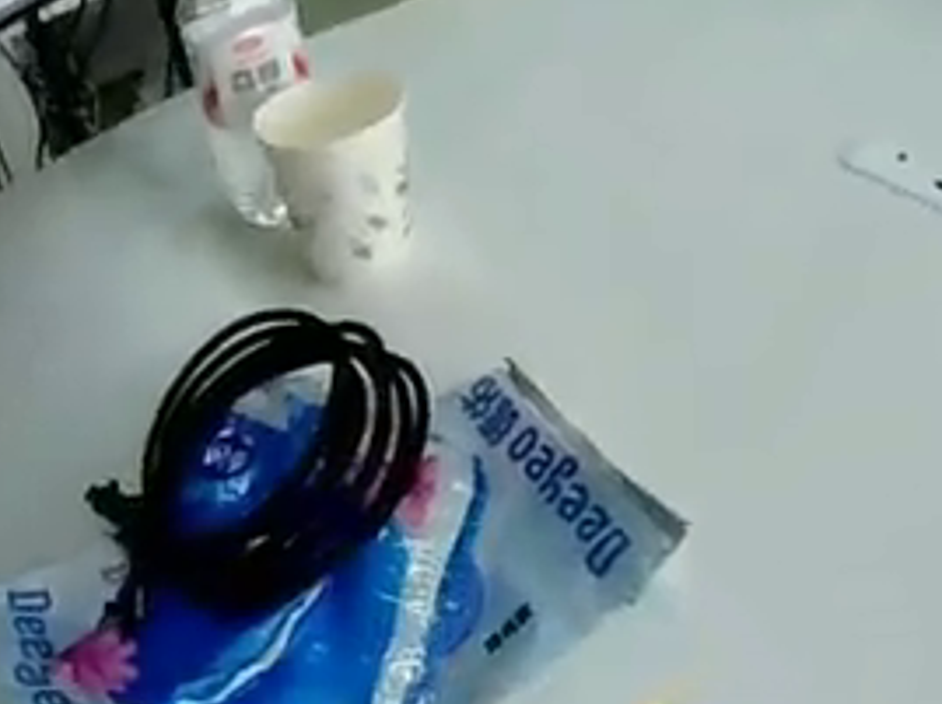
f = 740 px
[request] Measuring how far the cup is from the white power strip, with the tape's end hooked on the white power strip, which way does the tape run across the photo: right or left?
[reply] Left.
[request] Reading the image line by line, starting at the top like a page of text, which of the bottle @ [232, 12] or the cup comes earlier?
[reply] The bottle.
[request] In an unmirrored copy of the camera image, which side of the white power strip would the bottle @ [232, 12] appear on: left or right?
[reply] Left.
